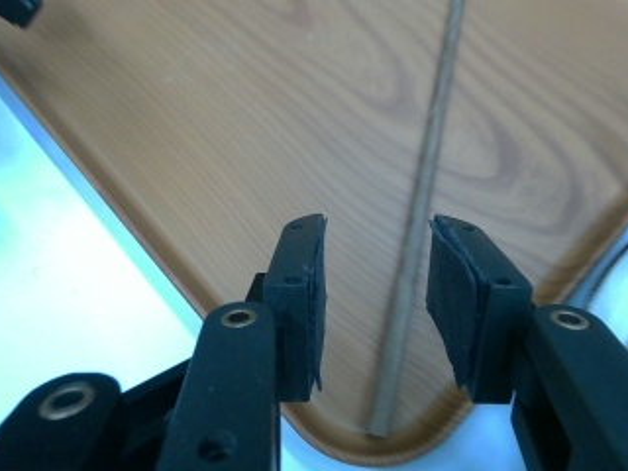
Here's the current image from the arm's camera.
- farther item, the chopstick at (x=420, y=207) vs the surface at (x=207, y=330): chopstick at (x=420, y=207)
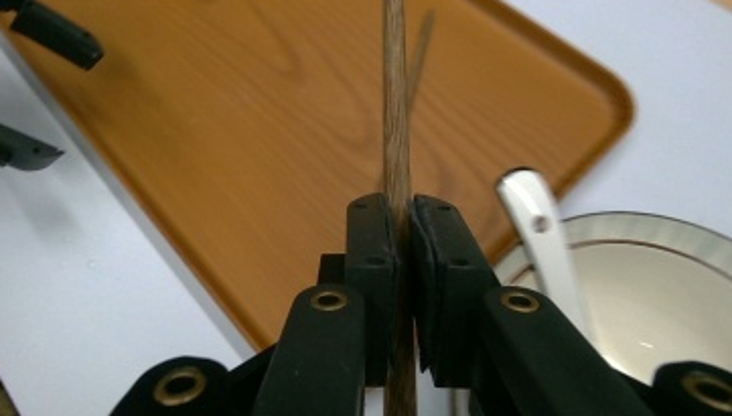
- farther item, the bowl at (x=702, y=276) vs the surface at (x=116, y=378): surface at (x=116, y=378)
